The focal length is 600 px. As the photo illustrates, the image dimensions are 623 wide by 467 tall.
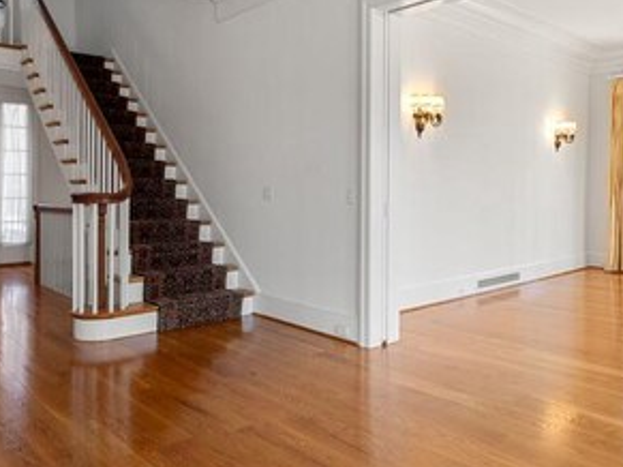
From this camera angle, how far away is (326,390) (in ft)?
11.6

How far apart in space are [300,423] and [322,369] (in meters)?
0.86

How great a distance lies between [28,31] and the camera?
6.93 m

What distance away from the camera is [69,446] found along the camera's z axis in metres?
2.81

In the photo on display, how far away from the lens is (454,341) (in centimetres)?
455

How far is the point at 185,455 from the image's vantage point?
273 cm

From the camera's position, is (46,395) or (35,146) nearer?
(46,395)

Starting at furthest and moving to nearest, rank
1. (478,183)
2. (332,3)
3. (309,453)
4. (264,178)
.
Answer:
(478,183)
(264,178)
(332,3)
(309,453)

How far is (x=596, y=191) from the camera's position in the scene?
26.6ft

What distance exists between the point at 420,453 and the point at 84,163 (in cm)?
418

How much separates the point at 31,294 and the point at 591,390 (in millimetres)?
5386

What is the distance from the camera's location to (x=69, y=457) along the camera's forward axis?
8.89ft

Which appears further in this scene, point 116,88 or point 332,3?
point 116,88

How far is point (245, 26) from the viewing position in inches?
208

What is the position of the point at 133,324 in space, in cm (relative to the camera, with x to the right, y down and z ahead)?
(-137, 68, 477)

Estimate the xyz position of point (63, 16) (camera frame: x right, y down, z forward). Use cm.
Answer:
(-380, -336, 899)

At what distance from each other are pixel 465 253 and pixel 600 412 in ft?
10.3

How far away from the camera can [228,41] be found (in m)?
5.55

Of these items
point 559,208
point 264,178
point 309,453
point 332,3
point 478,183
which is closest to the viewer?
point 309,453

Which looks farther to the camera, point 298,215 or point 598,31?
point 598,31

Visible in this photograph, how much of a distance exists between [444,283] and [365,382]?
8.31ft

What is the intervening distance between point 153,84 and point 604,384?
5574 mm

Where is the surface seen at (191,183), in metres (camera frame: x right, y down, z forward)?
(-1.24, -0.55, 6.25)
